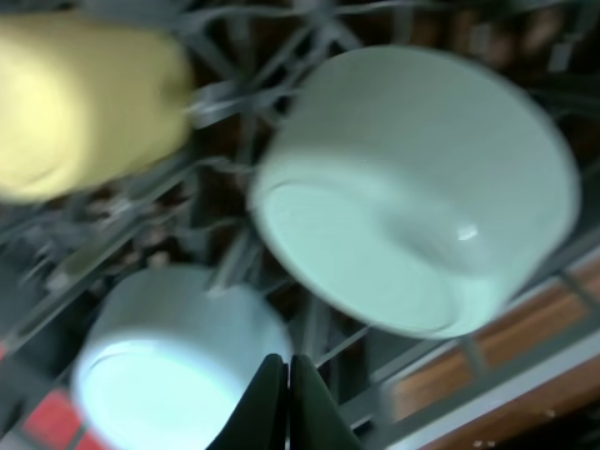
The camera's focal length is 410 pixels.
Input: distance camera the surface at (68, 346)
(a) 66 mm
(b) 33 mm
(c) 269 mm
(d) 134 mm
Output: (c)
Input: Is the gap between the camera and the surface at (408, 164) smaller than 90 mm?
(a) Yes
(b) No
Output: (b)
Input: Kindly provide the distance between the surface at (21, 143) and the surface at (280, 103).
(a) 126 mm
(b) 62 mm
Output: (a)
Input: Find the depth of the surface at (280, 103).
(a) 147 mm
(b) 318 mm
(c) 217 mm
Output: (c)
